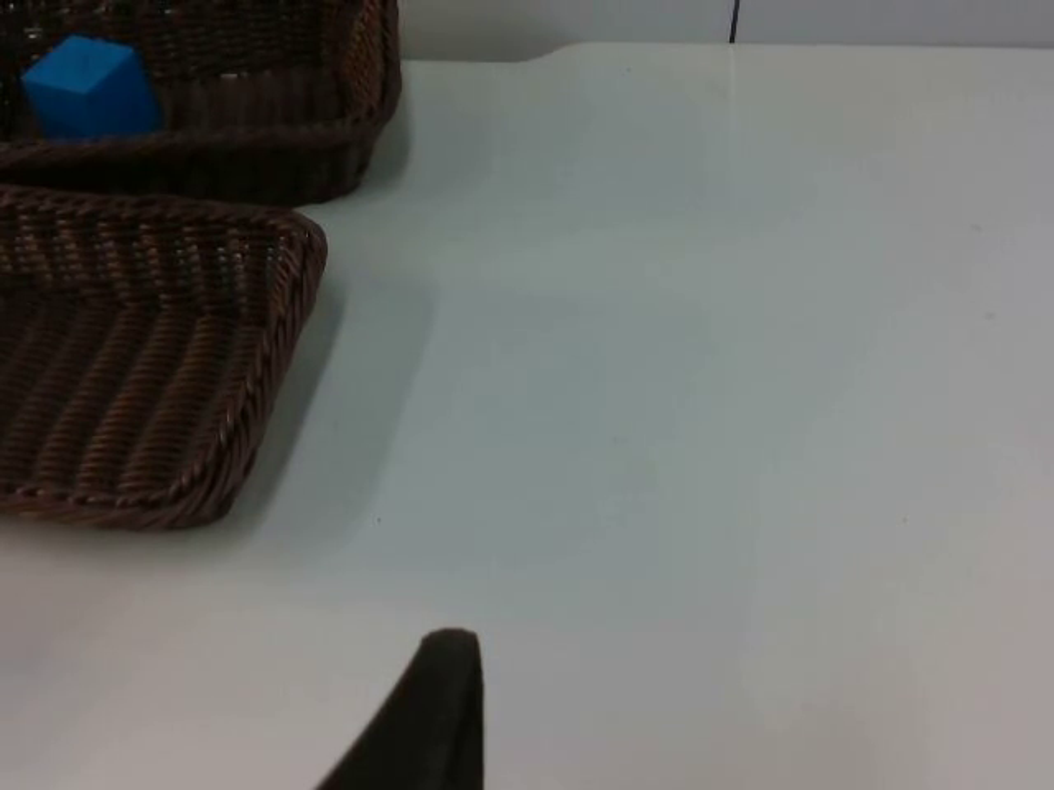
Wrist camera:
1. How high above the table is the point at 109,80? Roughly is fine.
7 cm.
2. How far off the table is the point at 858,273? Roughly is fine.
0 cm.
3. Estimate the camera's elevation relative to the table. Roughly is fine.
39 cm.
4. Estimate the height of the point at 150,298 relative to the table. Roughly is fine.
2 cm.
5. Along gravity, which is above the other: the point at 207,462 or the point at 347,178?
The point at 207,462.
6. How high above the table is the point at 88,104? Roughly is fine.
6 cm.
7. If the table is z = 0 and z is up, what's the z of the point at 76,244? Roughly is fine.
4 cm.
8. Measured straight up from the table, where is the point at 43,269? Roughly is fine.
3 cm.
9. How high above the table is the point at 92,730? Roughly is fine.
0 cm.
